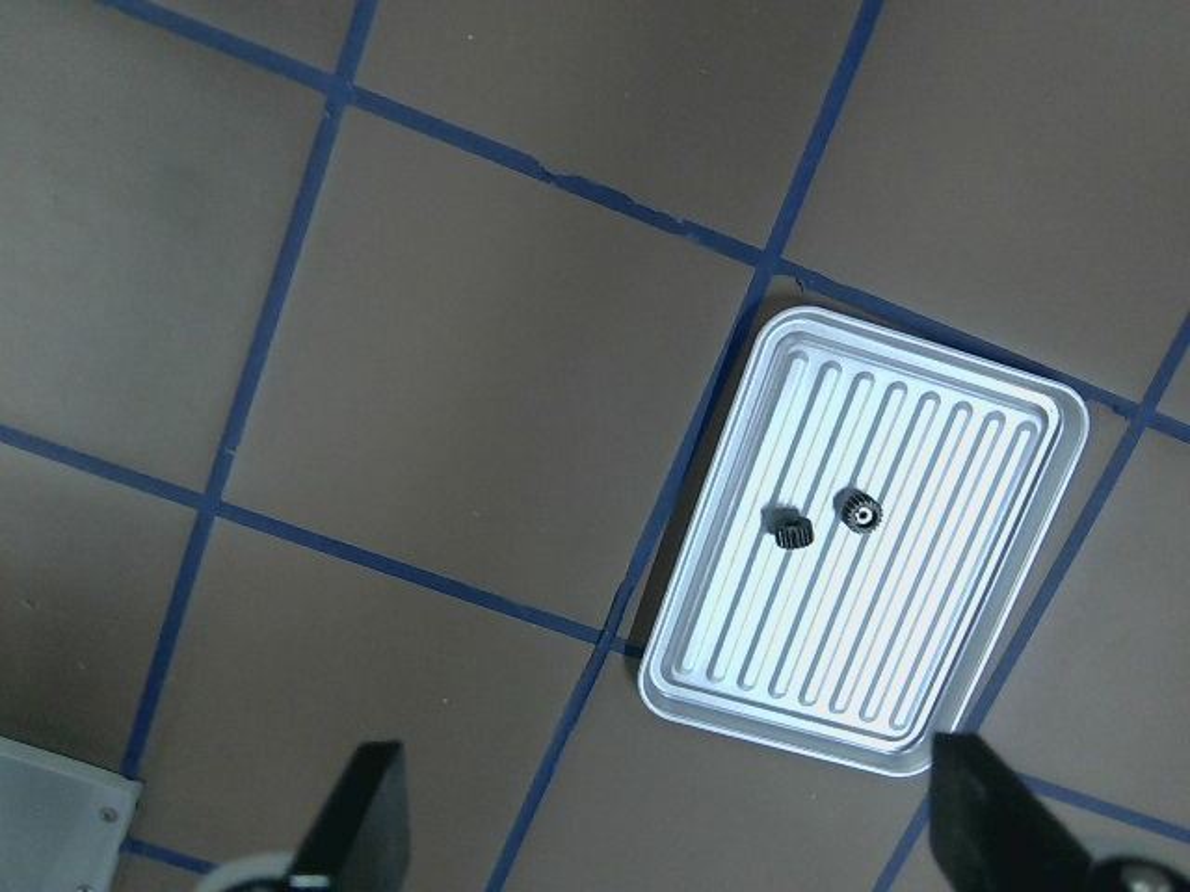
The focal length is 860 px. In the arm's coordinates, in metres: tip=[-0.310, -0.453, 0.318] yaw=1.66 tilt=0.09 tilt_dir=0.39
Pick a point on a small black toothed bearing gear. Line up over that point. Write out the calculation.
Small black toothed bearing gear: pixel (861, 511)
Spot straight below the gripper: (605, 434)
Gap right in the picture ≈ 0.145 m
Gap up in the picture ≈ -0.048 m
Picture right, in the arm's axes = (cos(yaw), sin(yaw)) = (cos(1.66), sin(1.66)) = (-0.089, 0.996)
Picture up, in the arm's axes = (-sin(yaw), cos(yaw)) = (-0.996, -0.089)
Move = gap right × picture right + gap up × picture up = 0.145 × (-0.089, 0.996) + (-0.048) × (-0.996, -0.089) = (0.035, 0.149) m
Goal = tip + move = (-0.310, -0.453) + (0.035, 0.149) = (-0.275, -0.304) m
Length of the move = √(0.035² + 0.149²) = 0.153 m
Lined up to begin with (within 0.02 m)? 0.153 ≥ 0.02, so no
